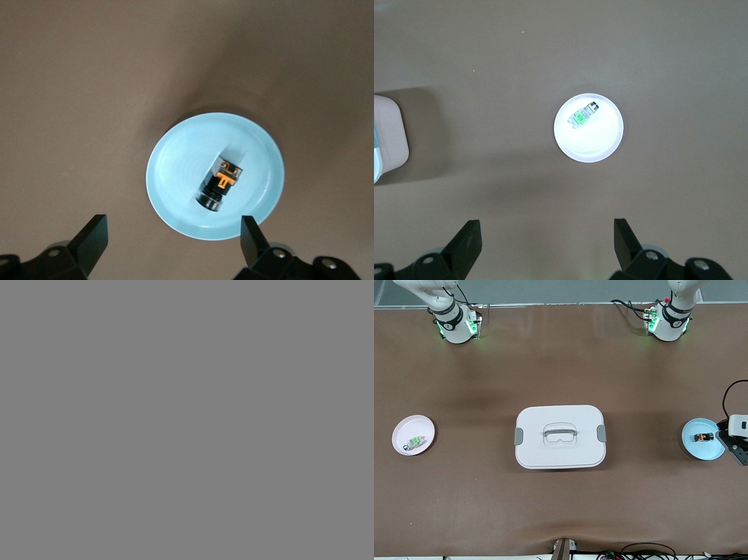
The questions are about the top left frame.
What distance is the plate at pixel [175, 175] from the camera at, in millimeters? 314 mm
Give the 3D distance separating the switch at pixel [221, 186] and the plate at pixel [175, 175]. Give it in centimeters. 6.7 cm
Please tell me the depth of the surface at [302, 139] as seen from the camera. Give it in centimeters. 30.7 cm
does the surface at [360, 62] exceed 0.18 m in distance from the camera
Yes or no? Yes
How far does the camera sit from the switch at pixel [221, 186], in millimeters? 283 mm
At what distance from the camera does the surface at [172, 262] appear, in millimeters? 356 mm
